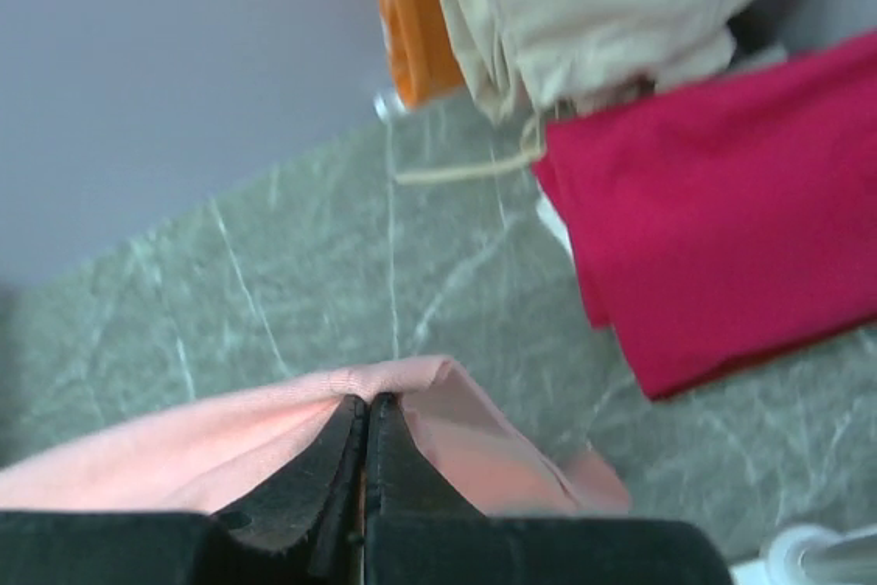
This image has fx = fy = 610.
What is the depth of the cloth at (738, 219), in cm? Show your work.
Actual span ≈ 19.6 cm
Endpoints: (700, 85), (776, 350)
Apparent span = √((776 − 700)² + (350 − 85)²) = 276 px
Depth = focal length × actual span / apparent span = 610 × 19.6 / 276 = 43.3 cm
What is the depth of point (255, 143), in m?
0.695
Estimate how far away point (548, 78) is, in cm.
41.9
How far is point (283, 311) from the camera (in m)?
0.657
